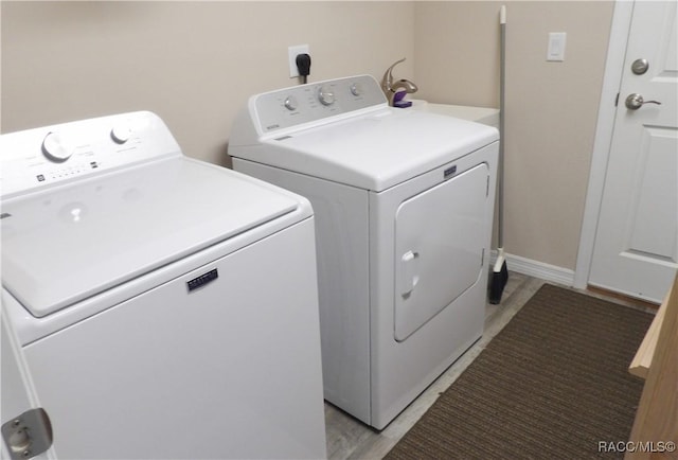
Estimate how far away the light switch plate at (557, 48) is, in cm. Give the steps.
Opposite edges: (557, 31), (555, 62)
Actual size ≈ 13.8 cm
Size in pixels = √((557 - 555)² + (62 - 31)²) = 31 px
Focal length ≈ 510 px
Distance = focal length · actual size / size in pixels = 510 · 13.8 / 31 = 227.0 cm
